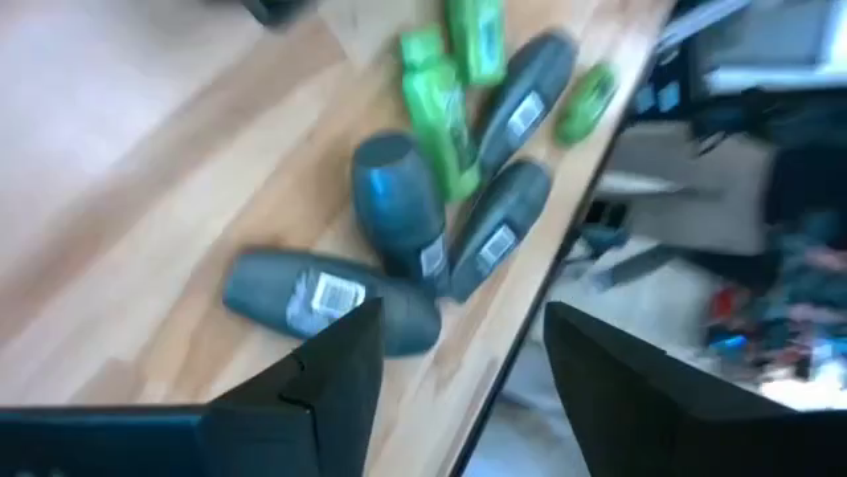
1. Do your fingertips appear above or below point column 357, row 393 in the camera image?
above
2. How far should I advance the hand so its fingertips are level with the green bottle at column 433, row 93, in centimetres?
15.0 centimetres
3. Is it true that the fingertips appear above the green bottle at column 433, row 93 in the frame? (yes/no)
no
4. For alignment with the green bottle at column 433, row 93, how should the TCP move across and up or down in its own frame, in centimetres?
left 0.7 centimetres; up 5.2 centimetres
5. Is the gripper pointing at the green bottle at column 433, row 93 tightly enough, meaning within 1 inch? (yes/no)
no
